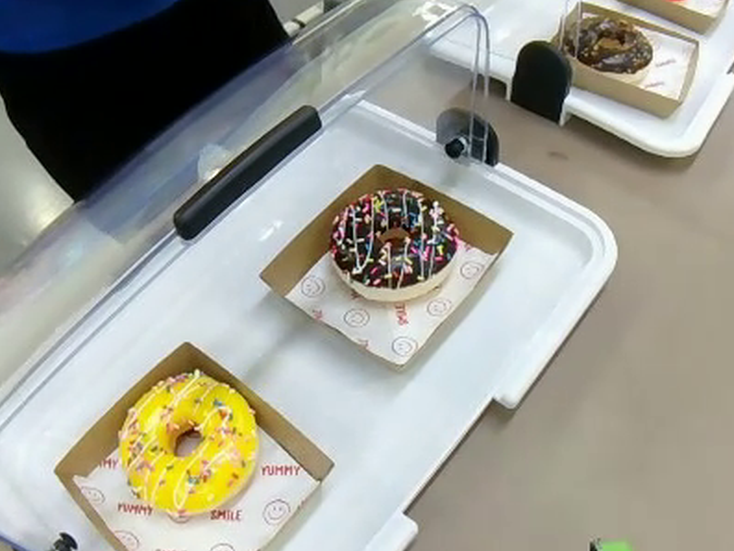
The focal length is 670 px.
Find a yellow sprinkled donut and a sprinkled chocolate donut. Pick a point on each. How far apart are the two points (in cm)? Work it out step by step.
Yellow sprinkled donut: pixel (193, 485), depth ≈ 39.7 cm
Sprinkled chocolate donut: pixel (394, 241), depth ≈ 47.5 cm
Offset across the image ≈ 20.5 cm
Depth offset = 47.5 - 39.7 = 7.8 cm
Total distance = √(offset across the image² + depth offset²) = √(20.5² + 7.8²) = 21.9 cm
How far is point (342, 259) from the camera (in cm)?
47.5
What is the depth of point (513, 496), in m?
0.425
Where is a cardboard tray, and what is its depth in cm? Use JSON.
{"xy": [98, 440], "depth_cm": 42.7}
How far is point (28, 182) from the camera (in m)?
1.912
